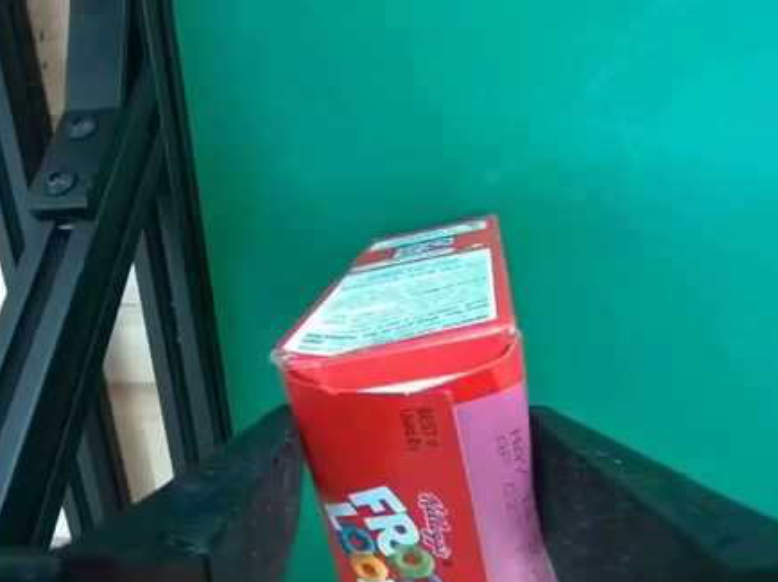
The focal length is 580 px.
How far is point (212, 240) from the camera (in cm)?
21.8
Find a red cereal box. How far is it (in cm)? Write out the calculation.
Position in the image: (398, 359)
Edge pixels: (311, 471), (527, 429)
Size in pixels = sqrt((527 - 311)**2 + (471 - 429)**2) = 220 px
Physical size ~ 3.5 cm
Distance = focal length * physical size / size in pixels = 580 * 3.5 / 220 = 9.2 cm
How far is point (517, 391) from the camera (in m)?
0.086
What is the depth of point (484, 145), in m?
0.194
